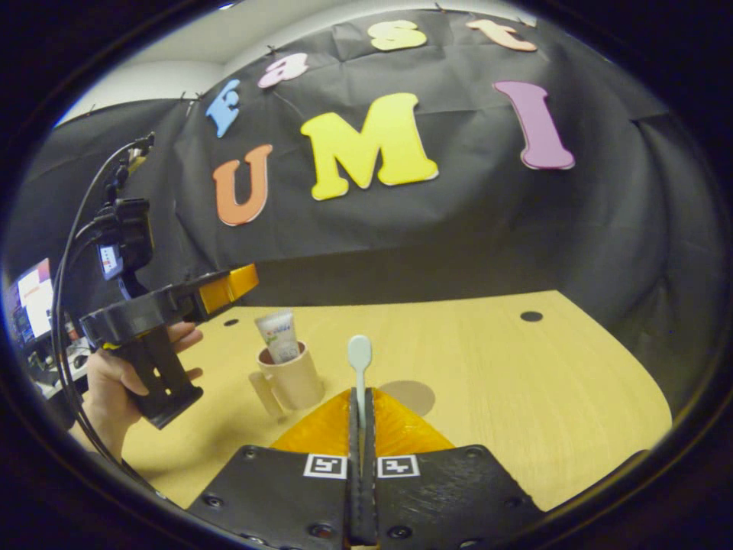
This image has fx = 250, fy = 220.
So how far is the surface at (520, 406) from the surface at (378, 386) in centimeters? 20.4
Say whether the surface at (394, 388) is located less than 40 cm from the camera that shot this. yes
the depth at the surface at (567, 325) in centimeters? 34.1
How far does the surface at (520, 406) lie from the point of view of this shot in centimeters? 21.4
